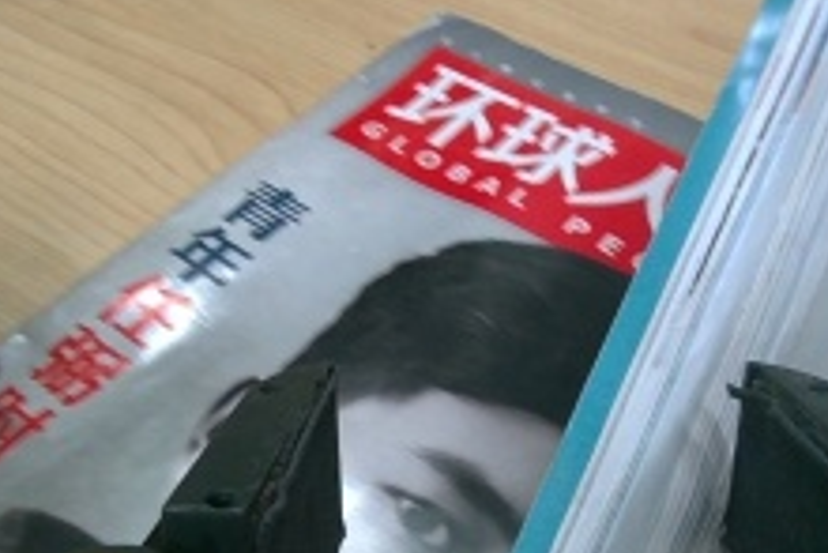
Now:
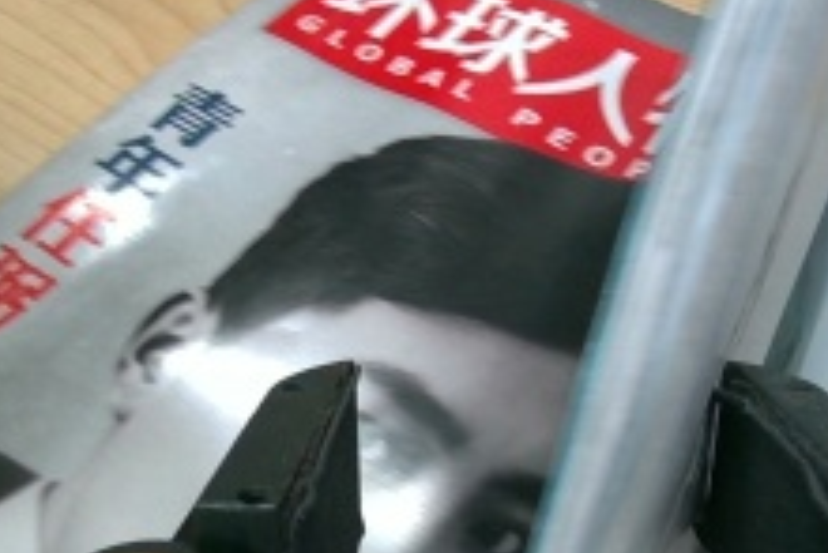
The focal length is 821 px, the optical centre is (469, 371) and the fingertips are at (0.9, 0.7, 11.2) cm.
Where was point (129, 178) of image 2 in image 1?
[202, 267]
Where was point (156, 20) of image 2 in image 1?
[227, 121]
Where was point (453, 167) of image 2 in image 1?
[510, 269]
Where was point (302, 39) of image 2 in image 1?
[367, 144]
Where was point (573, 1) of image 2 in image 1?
[619, 120]
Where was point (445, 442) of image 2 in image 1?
[504, 531]
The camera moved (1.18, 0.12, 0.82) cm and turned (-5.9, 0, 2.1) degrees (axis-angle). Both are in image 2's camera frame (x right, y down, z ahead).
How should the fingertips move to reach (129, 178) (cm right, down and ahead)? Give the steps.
Same point in image 1: (202, 267)
Lens distortion: small
With the camera's turn undone = (202, 267) rotated by (5.9, 0, -2.1) degrees = (192, 190)
Disparity in x = 192 − 129 = 63 px
Pixels from centre = 192 − 469 = -277 px
Depth = (focal length × move right − pixels from centre × move ahead) ÷ disparity = (821 × 1.18 − (-277) × 0.82) ÷ 63 = (968.78 − (-227.14)) ÷ 63 = 1195.92 ÷ 63 = 19.0 cm
Right of the camera = (x − centre x) × depth ÷ focal length = (129 − 469) × 19.0 ÷ 821 = -7.9 cm
Down from the camera = (y − centre y) × depth ÷ focal length = (178 − 371) × 19.0 ÷ 821 = -4.5 cm
From the fingertips = (right, down, depth) − fingertips = (-7.9, -4.5, 19.0) − (0.9, 0.7, 11.2) = (-8.8, -5.2, 7.8) cm
Between the fingers? no
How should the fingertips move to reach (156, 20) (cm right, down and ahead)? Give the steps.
Same point in image 1: (227, 121)
Lens distortion: small
With the camera's turn undone = (227, 121) rotated by (5.9, 0, -2.1) degrees = (207, 35)
Disparity in x = 207 − 156 = 51 px
Pixels from centre = 207 − 469 = -262 px
Depth = (focal length × move right − pixels from centre × move ahead) ÷ disparity = (821 × 1.18 − (-262) × 0.82) ÷ 51 = (968.78 − (-214.84)) ÷ 51 = 1183.62 ÷ 51 = 23.2 cm
Right of the camera ≈ -8.9 cm
Down from the camera ≈ -10.0 cm
From the fingertips = (right, down, depth) − fingertips = (-8.9, -10.0, 23.2) − (0.9, 0.7, 11.2) = (-9.8, -10.7, 12.0) cm
Between the fingers? no
